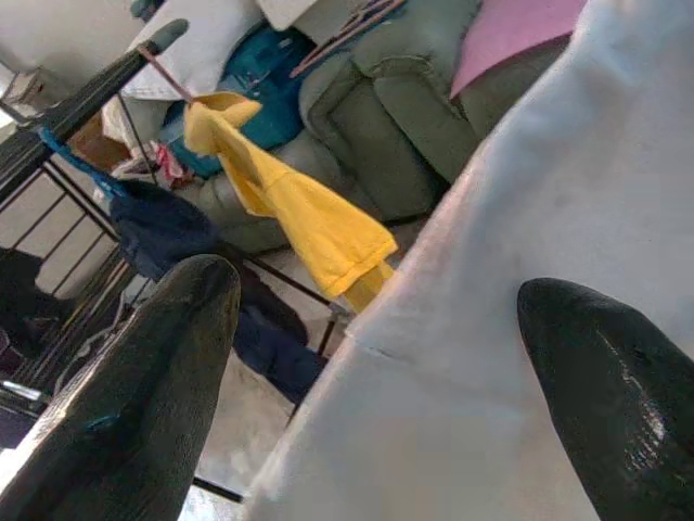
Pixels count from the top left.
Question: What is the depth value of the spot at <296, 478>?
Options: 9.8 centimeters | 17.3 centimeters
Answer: 9.8 centimeters

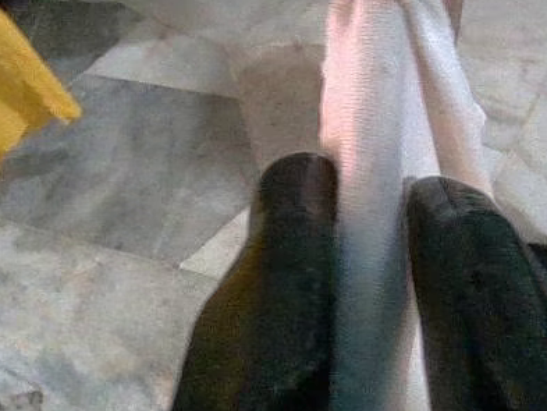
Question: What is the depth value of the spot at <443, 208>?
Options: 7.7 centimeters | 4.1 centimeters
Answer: 7.7 centimeters

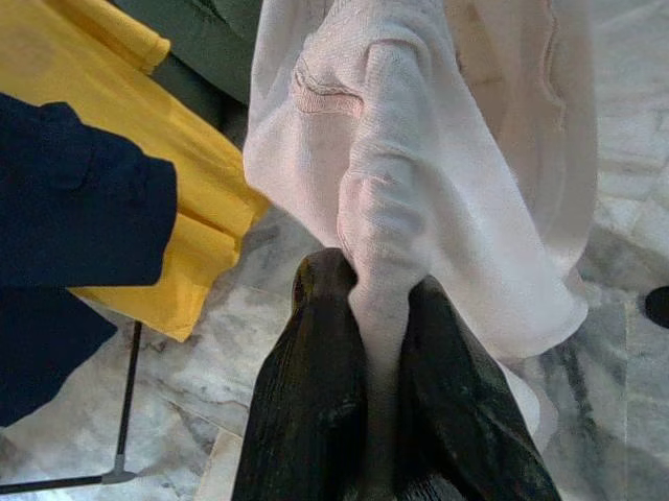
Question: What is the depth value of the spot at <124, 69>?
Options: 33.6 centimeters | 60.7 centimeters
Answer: 60.7 centimeters

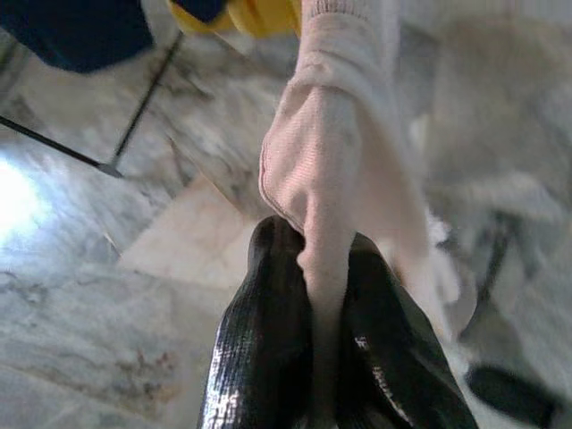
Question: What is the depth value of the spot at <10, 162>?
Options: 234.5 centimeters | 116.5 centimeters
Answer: 116.5 centimeters

